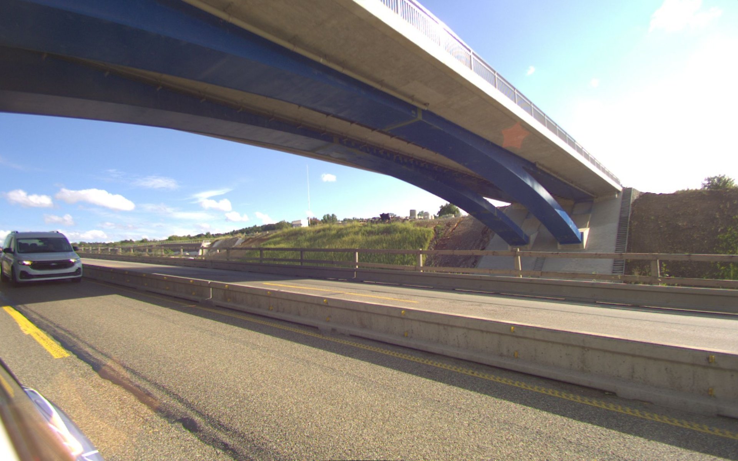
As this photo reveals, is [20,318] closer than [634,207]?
Yes

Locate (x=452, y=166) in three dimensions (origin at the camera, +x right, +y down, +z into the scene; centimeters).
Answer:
(644, -441, 2777)

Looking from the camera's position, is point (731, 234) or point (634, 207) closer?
point (731, 234)

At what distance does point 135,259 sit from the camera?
104 feet

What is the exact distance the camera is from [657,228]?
119ft

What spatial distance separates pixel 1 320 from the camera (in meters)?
7.36

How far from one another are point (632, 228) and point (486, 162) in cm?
2431

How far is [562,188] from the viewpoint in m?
36.2

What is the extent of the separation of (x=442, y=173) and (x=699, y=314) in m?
21.0

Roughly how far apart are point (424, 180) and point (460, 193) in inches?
170

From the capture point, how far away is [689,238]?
110ft

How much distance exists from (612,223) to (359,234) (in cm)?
3577

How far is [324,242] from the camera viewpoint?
65.9 m

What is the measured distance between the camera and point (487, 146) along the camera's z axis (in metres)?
21.9

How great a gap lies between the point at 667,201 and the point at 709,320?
4070cm

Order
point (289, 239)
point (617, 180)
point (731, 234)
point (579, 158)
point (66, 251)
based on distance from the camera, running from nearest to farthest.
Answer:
point (66, 251), point (579, 158), point (731, 234), point (617, 180), point (289, 239)

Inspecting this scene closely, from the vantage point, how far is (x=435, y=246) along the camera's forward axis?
166 ft

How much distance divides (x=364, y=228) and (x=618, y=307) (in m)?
56.9

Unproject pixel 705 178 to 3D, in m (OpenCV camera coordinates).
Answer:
(53.07, -7.58, 59.54)

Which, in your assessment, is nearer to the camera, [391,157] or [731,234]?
[391,157]

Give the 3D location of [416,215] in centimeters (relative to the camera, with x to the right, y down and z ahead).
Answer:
(915, -236, 6665)

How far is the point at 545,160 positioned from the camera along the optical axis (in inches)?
1078

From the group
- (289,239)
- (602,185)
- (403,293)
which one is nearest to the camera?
(403,293)
